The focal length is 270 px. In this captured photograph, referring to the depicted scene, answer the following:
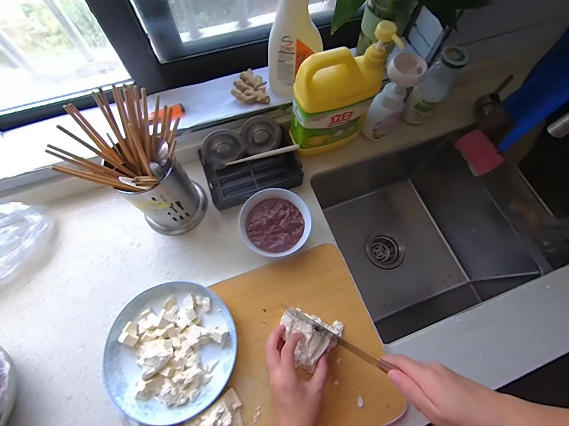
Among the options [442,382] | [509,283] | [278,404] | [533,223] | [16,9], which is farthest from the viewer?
[533,223]

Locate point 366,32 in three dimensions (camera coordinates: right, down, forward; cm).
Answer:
(15.0, -33.3, 50.1)

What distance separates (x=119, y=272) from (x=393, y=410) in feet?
1.708

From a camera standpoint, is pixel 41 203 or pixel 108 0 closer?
pixel 108 0

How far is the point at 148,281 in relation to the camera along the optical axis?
49.5 cm

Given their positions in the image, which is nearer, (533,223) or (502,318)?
(502,318)

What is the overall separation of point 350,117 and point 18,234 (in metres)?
0.618

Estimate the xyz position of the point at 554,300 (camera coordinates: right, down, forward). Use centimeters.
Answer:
(50.7, 16.4, 51.1)

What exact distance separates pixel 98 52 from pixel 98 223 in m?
0.367

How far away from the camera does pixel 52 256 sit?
1.660 ft

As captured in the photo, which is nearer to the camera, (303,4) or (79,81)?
(303,4)

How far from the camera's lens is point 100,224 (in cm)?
52.4

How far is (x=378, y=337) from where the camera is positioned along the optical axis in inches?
18.13

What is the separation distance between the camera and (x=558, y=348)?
0.479m

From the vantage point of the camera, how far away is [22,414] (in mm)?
417

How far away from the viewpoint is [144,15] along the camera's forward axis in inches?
18.09

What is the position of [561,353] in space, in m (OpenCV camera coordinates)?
(0.484, 0.247, 0.477)

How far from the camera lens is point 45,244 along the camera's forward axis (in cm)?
48.3

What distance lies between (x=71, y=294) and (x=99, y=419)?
207 millimetres

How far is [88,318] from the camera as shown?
47.5cm

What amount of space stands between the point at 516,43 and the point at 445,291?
0.627 m

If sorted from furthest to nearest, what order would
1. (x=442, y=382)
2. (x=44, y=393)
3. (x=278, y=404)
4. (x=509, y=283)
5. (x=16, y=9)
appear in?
(x=509, y=283)
(x=16, y=9)
(x=44, y=393)
(x=278, y=404)
(x=442, y=382)

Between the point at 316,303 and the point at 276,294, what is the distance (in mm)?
73
